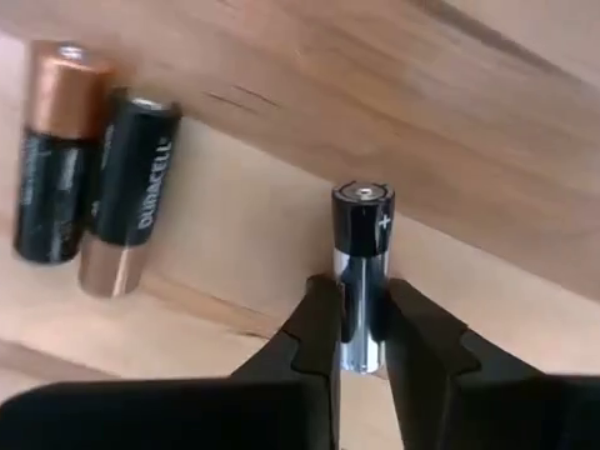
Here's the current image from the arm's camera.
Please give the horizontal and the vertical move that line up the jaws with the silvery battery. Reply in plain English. Centering the claw on the silvery battery means moving it 0.3 centimeters to the left and 0.9 centimeters up.
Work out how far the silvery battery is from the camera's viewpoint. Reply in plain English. The image puts the silvery battery at a depth of 9.7 centimeters.
